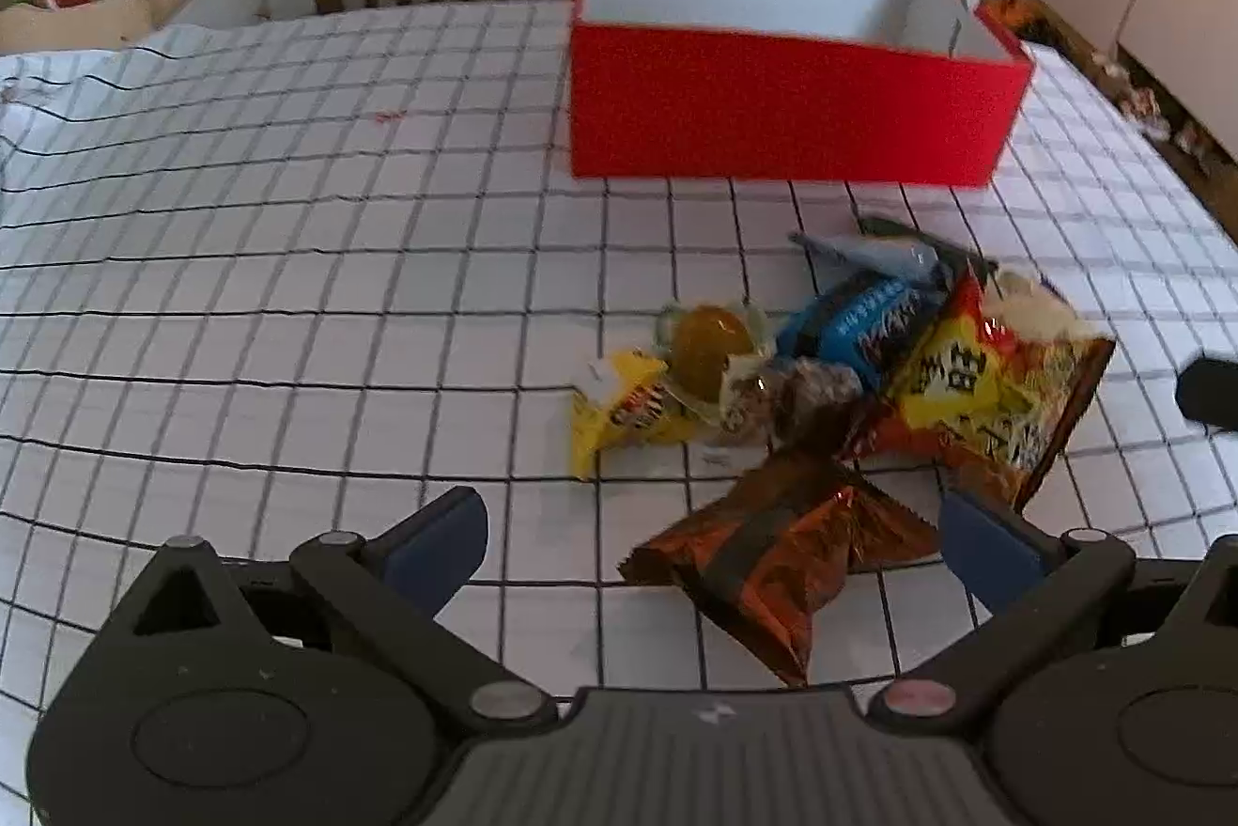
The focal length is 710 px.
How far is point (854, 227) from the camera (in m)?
0.421
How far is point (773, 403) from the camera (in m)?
0.312
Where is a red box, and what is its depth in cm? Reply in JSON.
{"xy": [734, 43], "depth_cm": 35.3}
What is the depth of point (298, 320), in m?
0.328
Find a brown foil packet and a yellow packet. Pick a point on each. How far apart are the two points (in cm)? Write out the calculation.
Brown foil packet: at (766, 553), depth ≈ 22.6 cm
Yellow packet: at (625, 404), depth ≈ 27.9 cm
Gap in the image plane ≈ 6.9 cm
Depth gap = 27.9 - 22.6 = 5.3 cm
Distance = √(gap in the image plane² + depth gap²) = √(6.9² + 5.3²) = 8.7 cm
